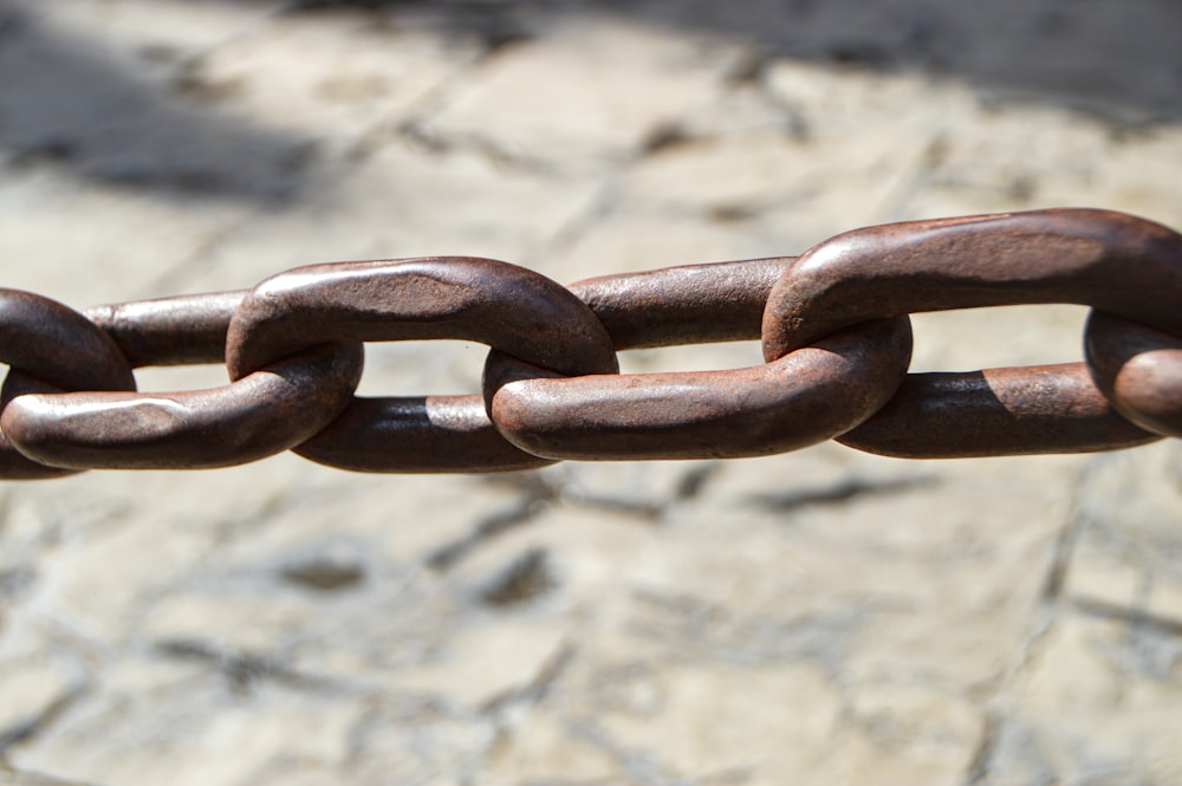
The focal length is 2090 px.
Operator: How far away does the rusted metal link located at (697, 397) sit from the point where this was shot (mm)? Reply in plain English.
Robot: Close to 304 millimetres.
